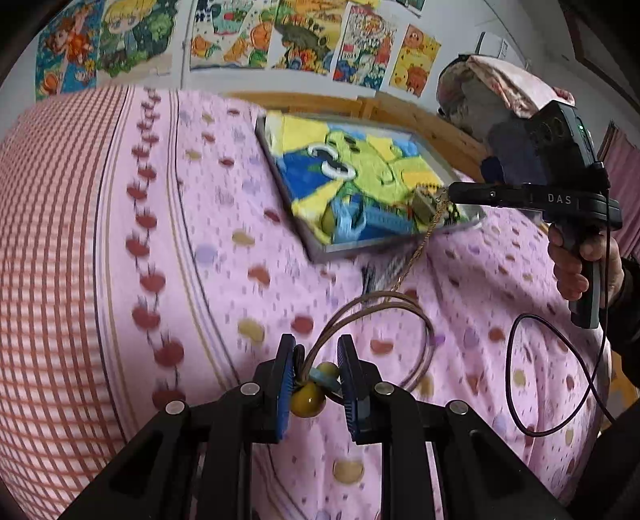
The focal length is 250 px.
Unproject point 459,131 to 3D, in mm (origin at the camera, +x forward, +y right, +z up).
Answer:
(659, 467, 443)

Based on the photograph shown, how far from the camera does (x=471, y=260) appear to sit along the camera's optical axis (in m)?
0.29

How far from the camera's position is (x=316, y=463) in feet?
0.33

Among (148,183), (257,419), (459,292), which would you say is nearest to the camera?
(257,419)

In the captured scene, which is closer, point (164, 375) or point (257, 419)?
point (257, 419)

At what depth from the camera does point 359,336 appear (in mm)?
184

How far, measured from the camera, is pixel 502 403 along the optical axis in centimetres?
12.7

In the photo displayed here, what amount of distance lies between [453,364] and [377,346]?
0.07 metres

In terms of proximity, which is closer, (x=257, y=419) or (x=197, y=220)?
(x=257, y=419)

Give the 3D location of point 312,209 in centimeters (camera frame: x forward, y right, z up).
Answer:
(29.2, -0.9, 6.1)

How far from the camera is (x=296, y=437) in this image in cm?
11.1

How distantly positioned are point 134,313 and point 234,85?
2.766 feet

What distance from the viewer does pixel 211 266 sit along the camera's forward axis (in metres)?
0.17

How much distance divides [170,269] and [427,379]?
0.20 m

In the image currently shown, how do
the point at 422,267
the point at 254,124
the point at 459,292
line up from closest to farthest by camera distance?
the point at 459,292 → the point at 422,267 → the point at 254,124

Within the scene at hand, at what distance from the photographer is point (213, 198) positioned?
0.21 metres

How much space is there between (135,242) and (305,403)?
0.15 metres

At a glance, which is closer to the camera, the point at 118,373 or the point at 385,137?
the point at 118,373

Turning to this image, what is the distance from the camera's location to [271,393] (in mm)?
74

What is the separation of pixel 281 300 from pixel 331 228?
9.9 cm

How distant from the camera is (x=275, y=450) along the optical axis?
0.10 metres

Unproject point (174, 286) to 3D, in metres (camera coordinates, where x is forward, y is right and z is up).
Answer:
(0.138, -0.093, -0.015)

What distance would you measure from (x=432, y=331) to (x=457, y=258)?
0.15 meters
